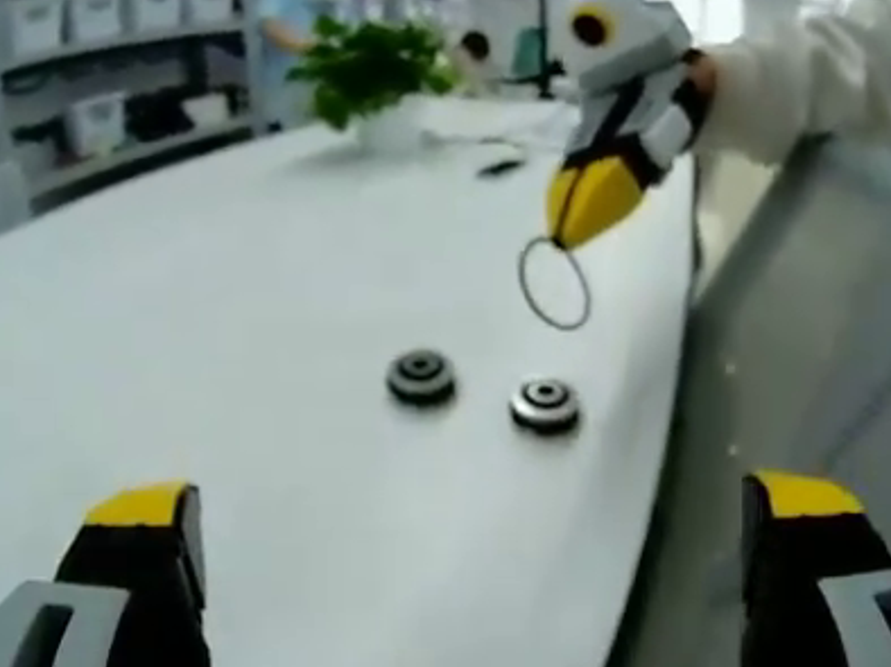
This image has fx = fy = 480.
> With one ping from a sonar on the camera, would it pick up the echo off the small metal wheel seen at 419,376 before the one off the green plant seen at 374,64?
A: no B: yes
B
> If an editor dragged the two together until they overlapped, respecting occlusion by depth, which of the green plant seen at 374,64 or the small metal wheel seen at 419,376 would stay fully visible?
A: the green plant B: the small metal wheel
B
